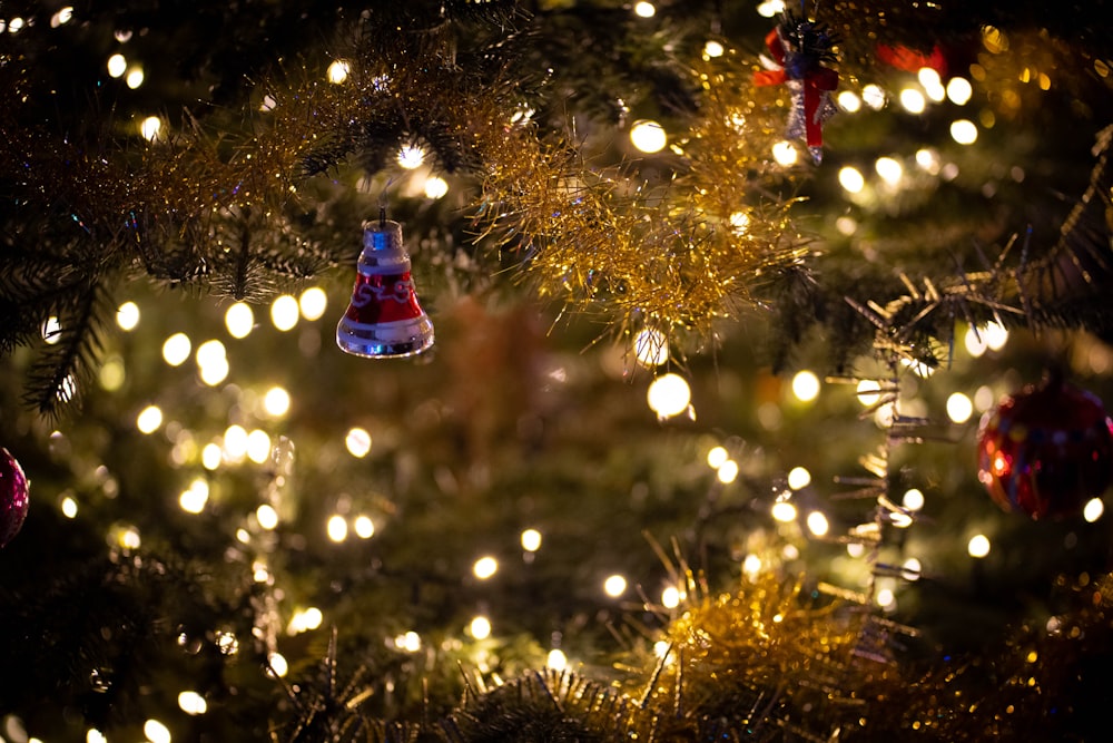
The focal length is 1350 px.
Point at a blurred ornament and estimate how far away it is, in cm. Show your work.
Position in the image: (803, 76)
Opposite edges: (791, 12), (817, 164)
Size in the image = sqrt((817 - 791)**2 + (164 - 12)**2) = 154 px
Real size ~ 7.5 cm
Distance = focal length * real size / size in the image = 1350 * 7.5 / 154 = 65.7 cm
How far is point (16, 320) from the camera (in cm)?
67.7
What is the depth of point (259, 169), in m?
0.637
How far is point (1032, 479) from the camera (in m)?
0.713
